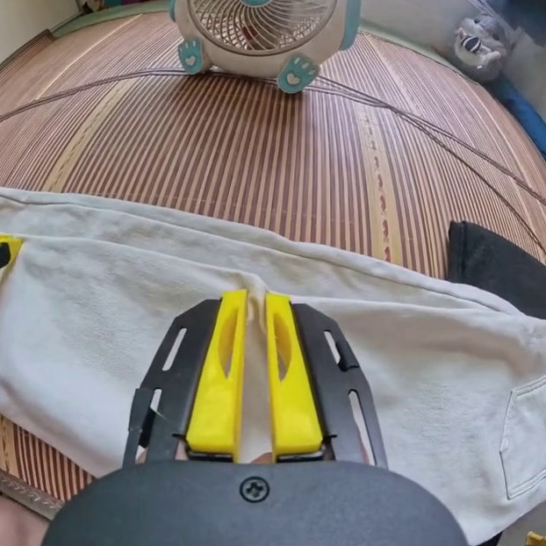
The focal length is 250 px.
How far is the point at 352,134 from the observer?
33.0 centimetres

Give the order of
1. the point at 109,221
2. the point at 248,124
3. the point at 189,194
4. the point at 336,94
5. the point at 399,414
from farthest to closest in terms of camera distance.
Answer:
the point at 336,94 → the point at 248,124 → the point at 189,194 → the point at 109,221 → the point at 399,414

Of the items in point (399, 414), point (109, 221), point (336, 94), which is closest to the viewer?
point (399, 414)

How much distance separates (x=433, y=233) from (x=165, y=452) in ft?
1.13

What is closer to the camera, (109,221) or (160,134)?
(109,221)

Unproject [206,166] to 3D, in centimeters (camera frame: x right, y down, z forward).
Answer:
(-7.7, -12.7, 27.2)

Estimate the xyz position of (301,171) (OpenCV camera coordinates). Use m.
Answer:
(0.035, -0.124, 0.287)

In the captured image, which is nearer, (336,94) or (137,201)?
(137,201)

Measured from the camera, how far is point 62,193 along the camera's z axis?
0.733 feet

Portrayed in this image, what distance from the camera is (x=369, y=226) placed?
0.27m

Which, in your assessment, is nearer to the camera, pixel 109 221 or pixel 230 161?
pixel 109 221

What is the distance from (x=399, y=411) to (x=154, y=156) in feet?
1.23

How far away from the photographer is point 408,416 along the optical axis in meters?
0.17

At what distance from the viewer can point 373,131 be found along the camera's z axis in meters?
0.34

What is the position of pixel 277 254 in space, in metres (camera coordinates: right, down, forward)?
(0.004, -0.017, 0.213)

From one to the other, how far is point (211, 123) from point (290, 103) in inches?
5.27

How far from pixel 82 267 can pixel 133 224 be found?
63mm

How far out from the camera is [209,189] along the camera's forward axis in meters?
0.26

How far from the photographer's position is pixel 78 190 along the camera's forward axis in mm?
237

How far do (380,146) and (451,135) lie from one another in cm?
24.2

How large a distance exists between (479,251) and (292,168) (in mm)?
245

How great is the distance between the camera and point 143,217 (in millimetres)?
216

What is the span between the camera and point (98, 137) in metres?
0.27
